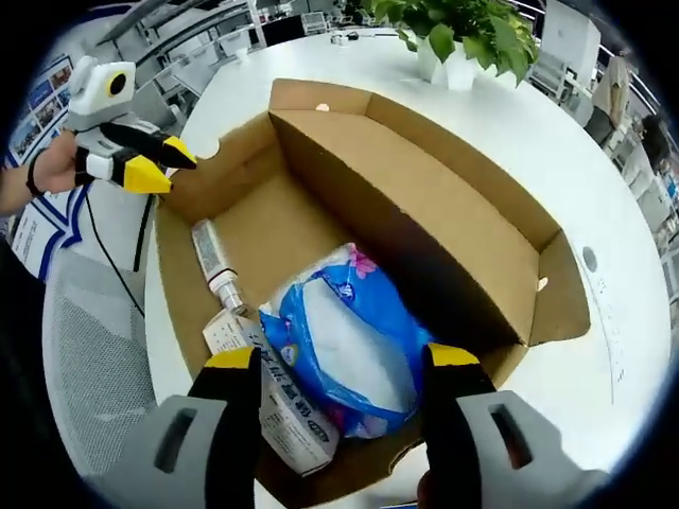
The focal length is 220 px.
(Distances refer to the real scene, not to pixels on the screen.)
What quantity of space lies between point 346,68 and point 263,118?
0.44 metres

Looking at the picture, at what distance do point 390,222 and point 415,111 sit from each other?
0.18 m

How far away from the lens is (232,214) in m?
0.25

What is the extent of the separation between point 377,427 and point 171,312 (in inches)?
5.85

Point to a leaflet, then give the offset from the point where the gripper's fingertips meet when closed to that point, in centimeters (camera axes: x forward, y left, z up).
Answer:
(271, 398), offset (-2.2, 5.2, -3.1)

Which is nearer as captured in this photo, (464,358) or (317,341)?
(464,358)

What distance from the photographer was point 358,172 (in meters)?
0.14

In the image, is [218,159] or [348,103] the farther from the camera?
[348,103]

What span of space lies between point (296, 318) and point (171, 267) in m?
0.12

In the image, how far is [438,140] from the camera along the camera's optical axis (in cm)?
21.4

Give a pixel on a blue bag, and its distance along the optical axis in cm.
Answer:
(345, 339), 12.7 cm

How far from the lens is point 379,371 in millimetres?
116

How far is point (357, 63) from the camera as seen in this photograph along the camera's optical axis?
0.47m

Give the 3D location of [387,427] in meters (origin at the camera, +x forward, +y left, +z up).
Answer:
(0.096, -0.027, -0.100)

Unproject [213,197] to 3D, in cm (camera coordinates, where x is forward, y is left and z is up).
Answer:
(23.0, 15.0, 6.4)

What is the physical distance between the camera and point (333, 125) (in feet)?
0.66

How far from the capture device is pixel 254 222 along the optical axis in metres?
0.24

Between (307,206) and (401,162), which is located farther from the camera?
(307,206)

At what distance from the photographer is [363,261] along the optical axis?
164 millimetres

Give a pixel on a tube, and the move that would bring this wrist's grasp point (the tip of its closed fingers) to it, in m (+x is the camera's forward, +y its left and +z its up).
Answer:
[215, 270], offset (0.058, 0.128, 0.037)
